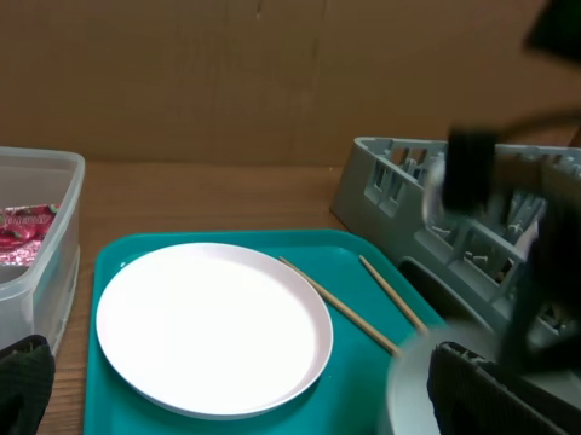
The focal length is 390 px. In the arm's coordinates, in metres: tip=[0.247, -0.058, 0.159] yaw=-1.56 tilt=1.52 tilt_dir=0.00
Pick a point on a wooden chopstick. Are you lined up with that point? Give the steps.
Wooden chopstick: at (351, 314)
Where the gripper would land, going straight down: below the picture
Error right in the picture ≈ 0.127 m
Error up in the picture ≈ 0.206 m
Picture right, in the arm's axes = (cos(yaw), sin(yaw)) = (cos(-1.56), sin(-1.56)) = (0.011, -1.000)
Picture up, in the arm's axes = (-sin(yaw), cos(yaw)) = (1.000, 0.011)
Move = error right · picture right + error up · picture up = 0.127 · (0.011, -1.000) + 0.206 · (1.000, 0.011) = (0.207, -0.125) m
New position = tip + move = (0.247, -0.058) + (0.207, -0.125) = (0.454, -0.183) m
Distance to move = √(0.207² + (-0.125)²) = 0.242 m
Lined up (within 0.02 m)? 0.242 ≥ 0.02, so no
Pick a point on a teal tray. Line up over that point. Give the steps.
Teal tray: at (337, 409)
Where the gripper would land, going straight down: below the picture
Error right in the picture ≈ 0.095 m
Error up in the picture ≈ 0.110 m
Picture right, in the arm's axes = (cos(yaw), sin(yaw)) = (cos(-1.56), sin(-1.56)) = (0.011, -1.000)
Picture up, in the arm's axes = (-sin(yaw), cos(yaw)) = (1.000, 0.011)
Move = error right · picture right + error up · picture up = 0.095 · (0.011, -1.000) + 0.110 · (1.000, 0.011) = (0.111, -0.094) m
New position = tip + move = (0.247, -0.058) + (0.111, -0.094) = (0.358, -0.152) m
Distance to move = √(0.111² + (-0.094)²) = 0.145 m
Lined up already (within 0.02 m)? 0.145 ≥ 0.02, so no
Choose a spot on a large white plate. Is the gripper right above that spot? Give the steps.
Large white plate: at (216, 330)
Where the gripper would land, going straight down: below the picture
Error right in the picture ≈ 0.004 m
Error up in the picture ≈ 0.169 m
Picture right, in the arm's axes = (cos(yaw), sin(yaw)) = (cos(-1.56), sin(-1.56)) = (0.011, -1.000)
Picture up, in the arm's axes = (-sin(yaw), cos(yaw)) = (1.000, 0.011)
Move = error right · picture right + error up · picture up = 0.004 · (0.011, -1.000) + 0.169 · (1.000, 0.011) = (0.169, -0.002) m
New position = tip + move = (0.247, -0.058) + (0.169, -0.002) = (0.416, -0.060) m
Distance to move = √(0.169² + (-0.002)²) = 0.169 m
Lined up (within 0.02 m)? 0.169 ≥ 0.02, so no
